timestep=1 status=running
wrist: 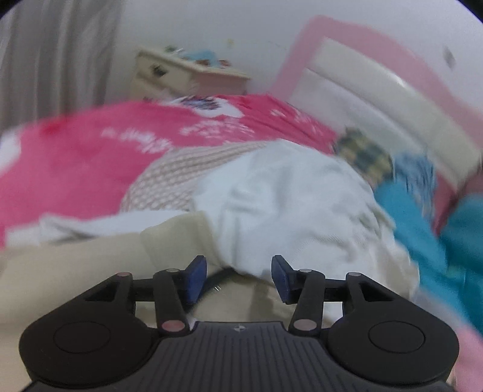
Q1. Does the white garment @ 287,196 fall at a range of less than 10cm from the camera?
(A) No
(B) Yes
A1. (A) No

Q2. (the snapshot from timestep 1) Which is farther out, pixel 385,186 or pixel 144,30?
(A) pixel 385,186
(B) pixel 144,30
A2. (B) pixel 144,30

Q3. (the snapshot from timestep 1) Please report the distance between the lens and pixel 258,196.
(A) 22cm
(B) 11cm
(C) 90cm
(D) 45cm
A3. (A) 22cm

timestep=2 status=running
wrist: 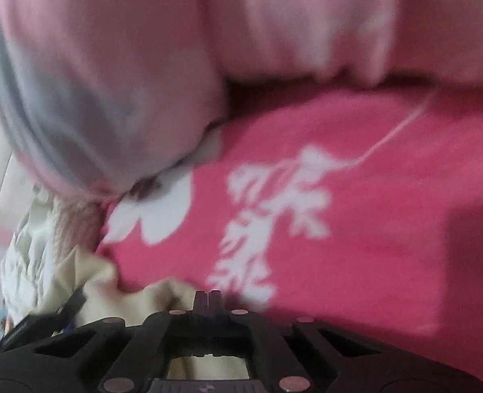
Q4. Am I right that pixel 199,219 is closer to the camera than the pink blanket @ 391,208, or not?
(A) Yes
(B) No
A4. (B) No

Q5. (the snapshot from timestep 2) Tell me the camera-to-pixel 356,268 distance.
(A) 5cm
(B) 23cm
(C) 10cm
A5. (C) 10cm

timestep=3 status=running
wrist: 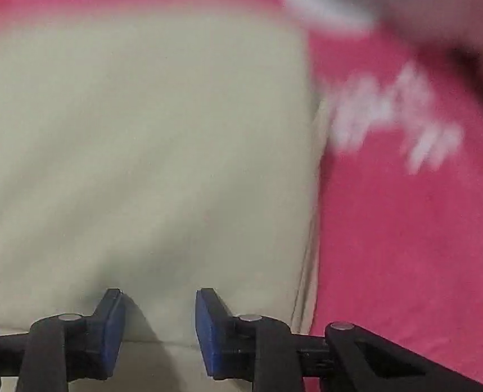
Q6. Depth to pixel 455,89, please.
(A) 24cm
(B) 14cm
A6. (A) 24cm

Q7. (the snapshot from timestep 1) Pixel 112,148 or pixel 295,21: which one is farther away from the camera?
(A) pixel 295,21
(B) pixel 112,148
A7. (A) pixel 295,21

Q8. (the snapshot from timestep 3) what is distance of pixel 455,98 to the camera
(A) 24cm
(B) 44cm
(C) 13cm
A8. (A) 24cm

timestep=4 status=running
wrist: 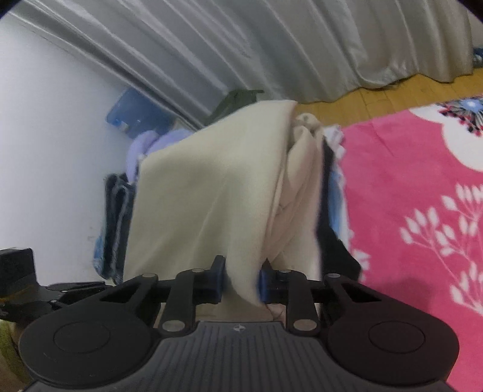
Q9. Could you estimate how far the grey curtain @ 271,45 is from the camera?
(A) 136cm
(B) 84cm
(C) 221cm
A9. (B) 84cm

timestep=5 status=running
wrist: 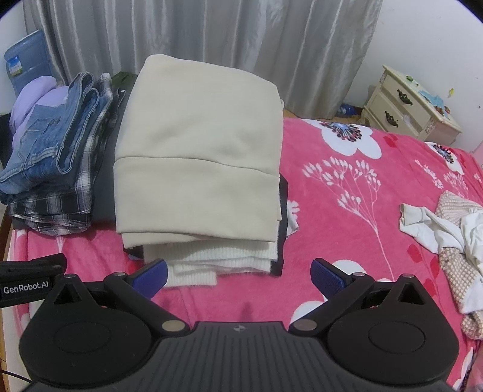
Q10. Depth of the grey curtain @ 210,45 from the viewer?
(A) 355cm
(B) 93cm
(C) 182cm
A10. (B) 93cm

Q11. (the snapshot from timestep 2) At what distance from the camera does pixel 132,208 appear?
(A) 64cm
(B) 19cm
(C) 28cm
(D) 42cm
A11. (C) 28cm

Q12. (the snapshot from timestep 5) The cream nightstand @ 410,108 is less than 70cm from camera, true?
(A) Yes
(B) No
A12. (B) No

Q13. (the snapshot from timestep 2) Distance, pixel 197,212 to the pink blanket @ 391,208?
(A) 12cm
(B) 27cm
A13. (A) 12cm

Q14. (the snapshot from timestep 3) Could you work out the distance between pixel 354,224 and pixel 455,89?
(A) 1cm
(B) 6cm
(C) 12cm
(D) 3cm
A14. (C) 12cm

